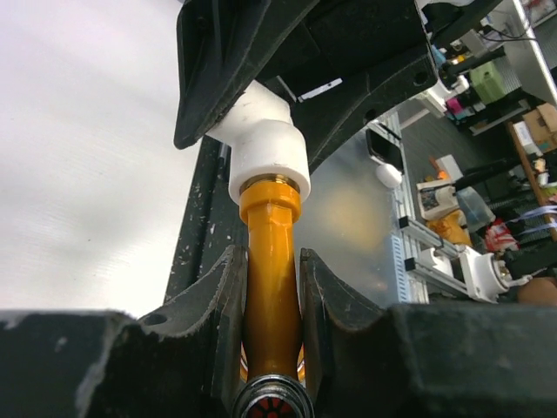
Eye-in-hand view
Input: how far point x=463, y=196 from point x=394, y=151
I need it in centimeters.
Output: 274.8
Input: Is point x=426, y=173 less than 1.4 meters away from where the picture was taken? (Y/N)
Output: N
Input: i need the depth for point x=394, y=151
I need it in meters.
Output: 0.956
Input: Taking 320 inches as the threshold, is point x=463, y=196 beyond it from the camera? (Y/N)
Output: N
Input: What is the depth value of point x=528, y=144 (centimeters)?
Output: 263.4
